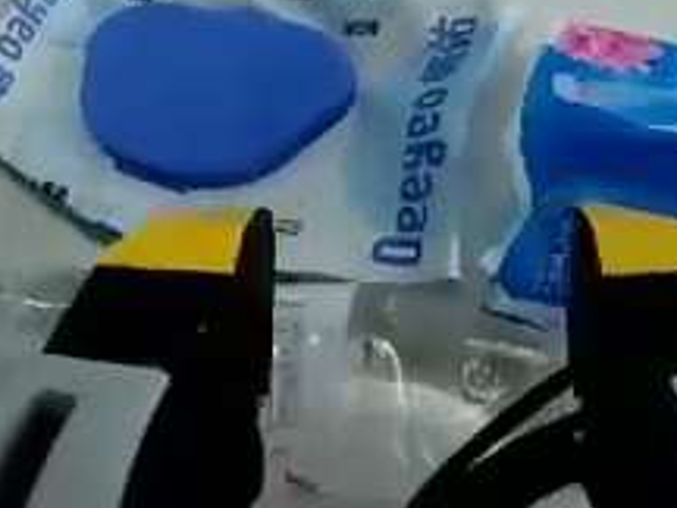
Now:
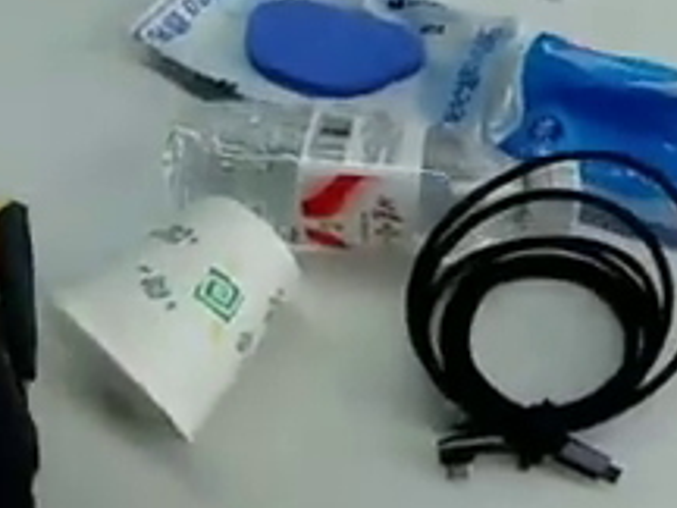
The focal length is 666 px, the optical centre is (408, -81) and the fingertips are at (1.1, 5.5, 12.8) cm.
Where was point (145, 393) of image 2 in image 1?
out of view
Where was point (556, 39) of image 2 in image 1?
[575, 62]
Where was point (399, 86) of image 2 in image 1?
[316, 147]
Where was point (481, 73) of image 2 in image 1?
[448, 127]
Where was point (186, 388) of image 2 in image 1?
out of view
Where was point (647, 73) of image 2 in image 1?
out of view
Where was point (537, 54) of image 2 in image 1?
[546, 96]
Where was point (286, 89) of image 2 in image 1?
[141, 184]
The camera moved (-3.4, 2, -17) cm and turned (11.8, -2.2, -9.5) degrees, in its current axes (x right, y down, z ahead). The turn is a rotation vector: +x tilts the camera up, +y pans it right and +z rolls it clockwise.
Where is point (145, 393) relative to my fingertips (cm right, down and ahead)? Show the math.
Same point in image 1: out of view, so can't triangulate
Depth ≈ 16.3 cm
Right of the camera ≈ -8.5 cm
Down from the camera ≈ 15.4 cm
From the fingertips = (right, down, depth) − fingertips = (-8.5, 15.4, 16.3) − (1.1, 5.5, 12.8) = (-9.6, 9.9, 3.5) cm
Is that point where the fingertips would close? no
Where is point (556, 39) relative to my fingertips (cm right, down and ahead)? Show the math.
Same point in image 1: (575, 62)
Lens distortion: small
Corrected for the turn = (575, 62) rotated by (-11.8, 2.2, 9.5) degrees = (576, 247)
Shift in y = 247 − 39 = 208 px
Pixels from centre = 247 − (-81) = 328 px
Depth = (focal length × move down − pixels from centre × move ahead) / shift = (666 × 2 − 328 × (-17)) / 208 = (1332 − (-5576)) / 208 = 6908 / 208 = 33.2 cm
Right of the camera ≈ 7.6 cm
Down from the camera ≈ 6.2 cm
From the fingertips = (right, down, depth) − fingertips = (7.6, 6.2, 33.2) − (1.1, 5.5, 12.8) = (6.5, 0.7, 20.4) cm
Is that point where the fingertips would close? no
